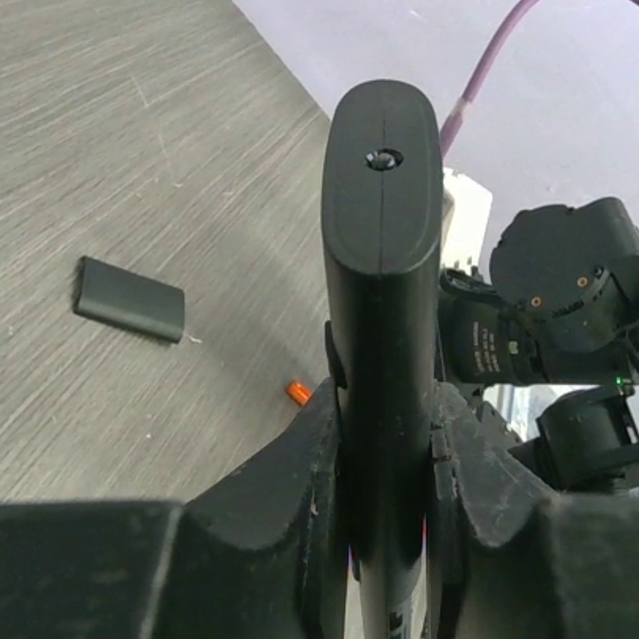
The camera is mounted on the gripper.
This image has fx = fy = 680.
How big is the small black cover at (x=128, y=300) along its longest side?
Answer: 62 mm.
Guess how far the small black cover at (x=128, y=300) is from the lens.
Answer: 387 mm.
